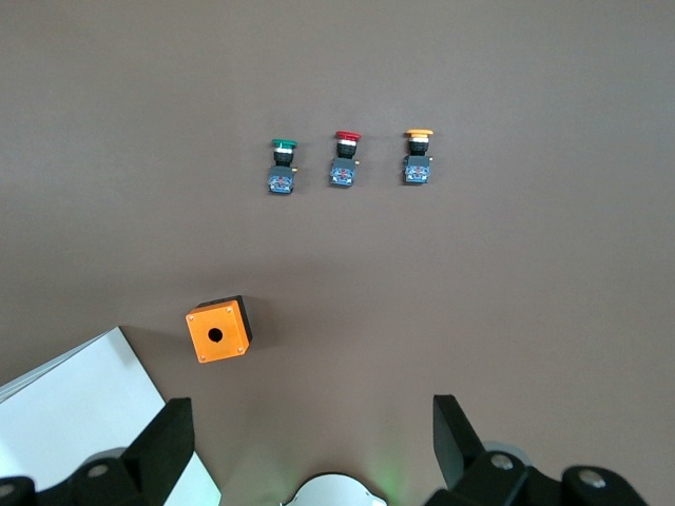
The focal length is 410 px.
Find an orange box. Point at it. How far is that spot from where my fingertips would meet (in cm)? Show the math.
Where the fingertips would meet: pixel (313, 403), depth: about 16.4 cm
Orange box: pixel (218, 326), depth: about 60.2 cm
Ahead = object depth - fingertip depth = 60.2 - 16.4 = 43.8 cm
Right of the fingertips: about -16.8 cm
Down from the fingertips: about 4.6 cm
Total distance = sqrt(ahead^2 + right^2 + down^2) = sqrt(43.8^2 + (-16.8)^2 + 4.6^2) = 47.1 cm
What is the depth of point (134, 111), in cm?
61.0
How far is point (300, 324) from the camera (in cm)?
66.7
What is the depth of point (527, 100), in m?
0.608
